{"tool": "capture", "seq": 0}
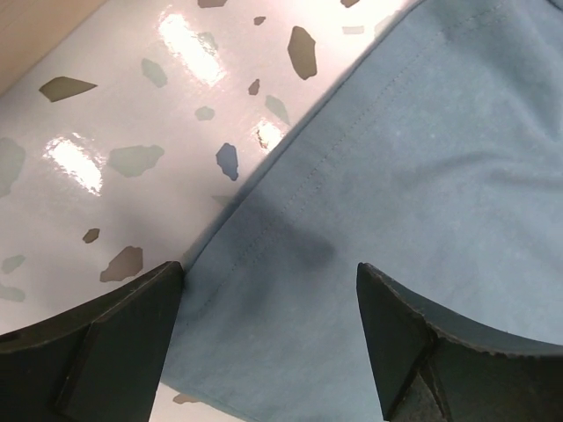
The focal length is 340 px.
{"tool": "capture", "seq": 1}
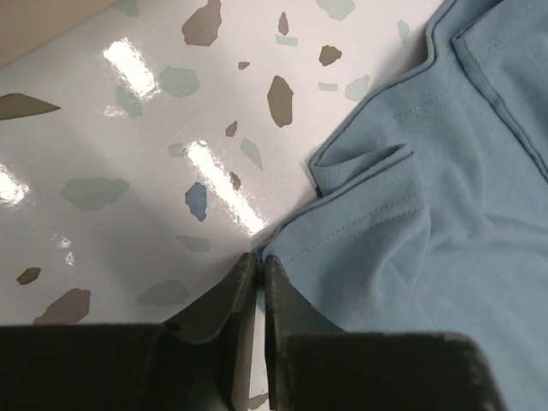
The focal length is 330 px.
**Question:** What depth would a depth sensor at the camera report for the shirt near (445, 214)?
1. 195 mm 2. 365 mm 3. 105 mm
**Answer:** 1.

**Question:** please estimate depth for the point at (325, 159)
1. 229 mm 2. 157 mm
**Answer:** 2.

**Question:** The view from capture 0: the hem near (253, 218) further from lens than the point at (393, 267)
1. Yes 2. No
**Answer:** 2.

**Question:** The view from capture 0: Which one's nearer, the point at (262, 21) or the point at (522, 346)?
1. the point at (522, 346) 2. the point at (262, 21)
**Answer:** 1.

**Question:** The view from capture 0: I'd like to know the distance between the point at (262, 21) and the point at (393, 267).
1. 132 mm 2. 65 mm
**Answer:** 1.

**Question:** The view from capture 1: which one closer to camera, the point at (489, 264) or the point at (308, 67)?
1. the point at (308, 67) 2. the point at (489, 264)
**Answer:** 1.

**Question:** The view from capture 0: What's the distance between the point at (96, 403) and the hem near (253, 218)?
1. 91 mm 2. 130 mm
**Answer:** 1.

